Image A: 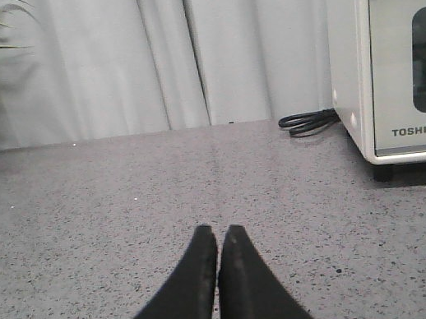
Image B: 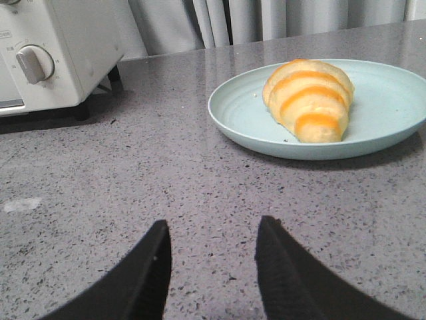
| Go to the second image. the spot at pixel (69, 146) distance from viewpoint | 34.0 cm |
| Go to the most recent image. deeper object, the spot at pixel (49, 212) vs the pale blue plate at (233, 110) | the pale blue plate at (233, 110) |
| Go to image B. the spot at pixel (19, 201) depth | 26.6 cm |
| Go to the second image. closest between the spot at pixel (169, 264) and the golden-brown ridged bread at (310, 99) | the spot at pixel (169, 264) |
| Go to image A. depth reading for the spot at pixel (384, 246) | 29.8 cm |
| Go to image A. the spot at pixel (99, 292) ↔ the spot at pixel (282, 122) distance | 38.5 cm |
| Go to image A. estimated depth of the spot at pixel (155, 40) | 66.3 cm |
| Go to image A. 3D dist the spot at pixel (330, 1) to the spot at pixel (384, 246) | 29.8 cm |
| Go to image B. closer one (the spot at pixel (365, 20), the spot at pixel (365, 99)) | the spot at pixel (365, 99) |
